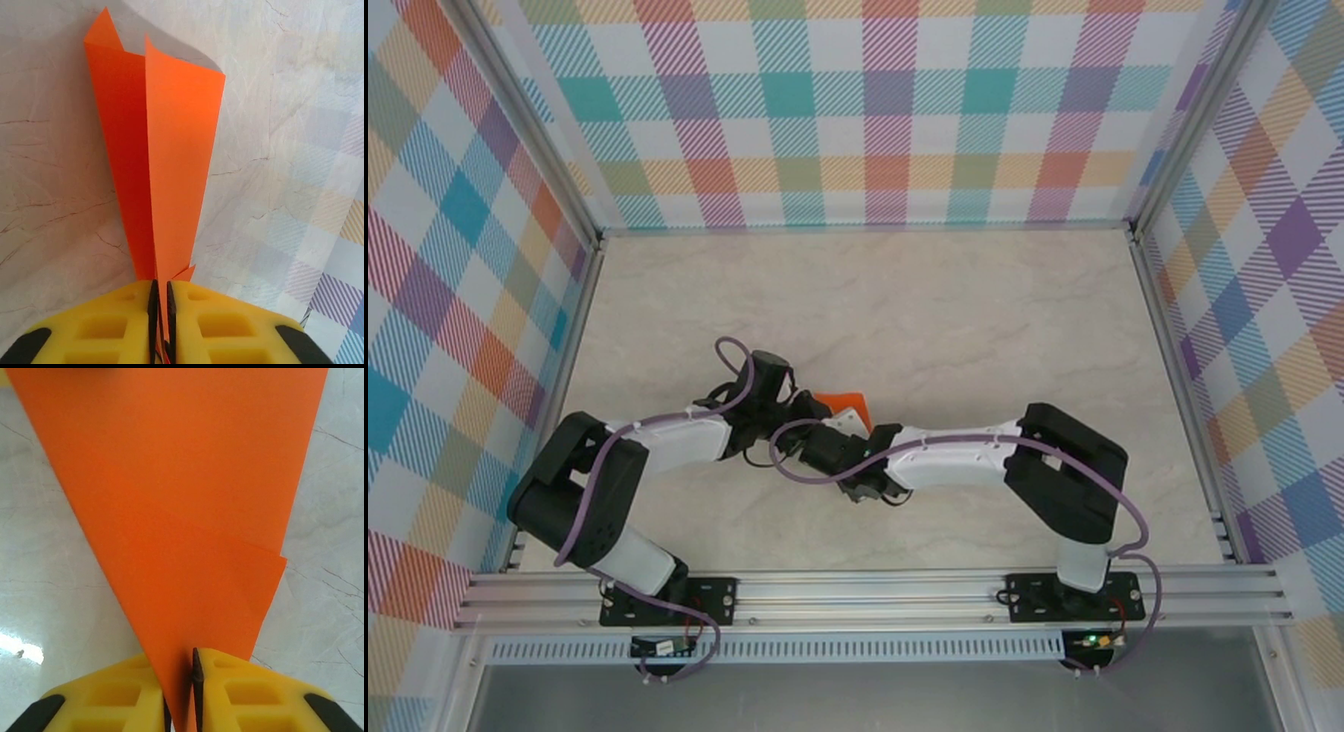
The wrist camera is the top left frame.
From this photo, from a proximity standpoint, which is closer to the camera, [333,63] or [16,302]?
[16,302]

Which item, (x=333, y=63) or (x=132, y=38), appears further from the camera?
(x=333, y=63)

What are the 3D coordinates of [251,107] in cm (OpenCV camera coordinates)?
(3.9, -4.2, 17.2)

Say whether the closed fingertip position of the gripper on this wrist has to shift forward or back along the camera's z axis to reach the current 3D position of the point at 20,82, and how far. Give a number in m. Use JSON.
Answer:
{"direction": "back", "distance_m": 0.018}

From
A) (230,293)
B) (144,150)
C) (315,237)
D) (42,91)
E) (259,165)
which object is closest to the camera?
(42,91)

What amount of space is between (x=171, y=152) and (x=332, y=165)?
0.311 meters

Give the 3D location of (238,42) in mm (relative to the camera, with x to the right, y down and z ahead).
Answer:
(26, -65, 142)

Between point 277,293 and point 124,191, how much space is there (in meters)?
0.336

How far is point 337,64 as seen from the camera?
0.260 metres

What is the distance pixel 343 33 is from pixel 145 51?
0.217 metres

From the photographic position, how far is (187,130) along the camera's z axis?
0.122m

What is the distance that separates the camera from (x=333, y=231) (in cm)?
55.8

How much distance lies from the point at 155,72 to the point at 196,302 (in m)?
0.070

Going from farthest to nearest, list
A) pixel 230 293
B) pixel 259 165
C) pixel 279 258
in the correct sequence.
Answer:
pixel 279 258, pixel 230 293, pixel 259 165

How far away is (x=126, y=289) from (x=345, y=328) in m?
0.734

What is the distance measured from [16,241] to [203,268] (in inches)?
5.14

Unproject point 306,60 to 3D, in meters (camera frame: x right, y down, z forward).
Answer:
(0.085, -0.083, 0.209)

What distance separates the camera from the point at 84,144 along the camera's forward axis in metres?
0.095

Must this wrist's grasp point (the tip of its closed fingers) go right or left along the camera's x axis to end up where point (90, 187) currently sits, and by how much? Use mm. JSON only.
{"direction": "left", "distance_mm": 26}

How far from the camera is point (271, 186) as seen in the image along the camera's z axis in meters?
0.237

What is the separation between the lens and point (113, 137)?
0.098 meters

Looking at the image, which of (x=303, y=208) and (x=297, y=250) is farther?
(x=297, y=250)

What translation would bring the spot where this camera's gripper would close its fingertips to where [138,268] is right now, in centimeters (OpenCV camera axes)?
(-1.3, 0.3, 3.7)

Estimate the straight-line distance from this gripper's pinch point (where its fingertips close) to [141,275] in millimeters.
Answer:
41

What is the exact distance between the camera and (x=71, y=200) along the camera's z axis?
0.098m

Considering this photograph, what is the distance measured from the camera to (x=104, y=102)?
0.302 ft

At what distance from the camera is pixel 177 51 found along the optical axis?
11.3 cm
